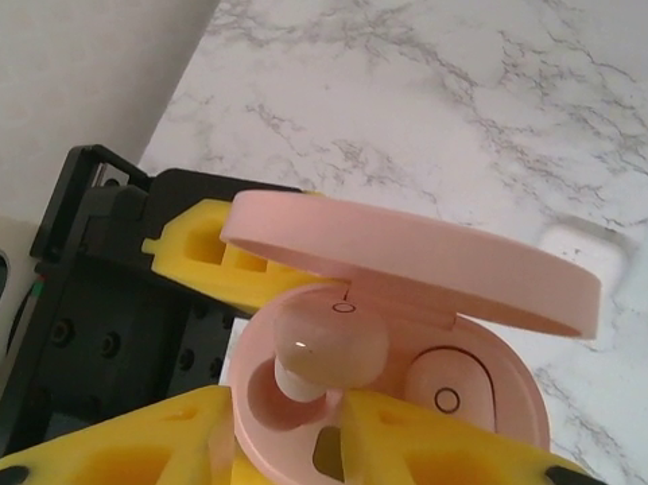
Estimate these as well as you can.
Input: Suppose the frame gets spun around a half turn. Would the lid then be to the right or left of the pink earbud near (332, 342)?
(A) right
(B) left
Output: B
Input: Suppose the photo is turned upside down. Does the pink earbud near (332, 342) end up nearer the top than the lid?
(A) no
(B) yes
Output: B
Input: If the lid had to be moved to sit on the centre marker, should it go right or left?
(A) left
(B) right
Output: A
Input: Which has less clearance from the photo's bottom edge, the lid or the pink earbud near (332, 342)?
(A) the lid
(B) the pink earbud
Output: B
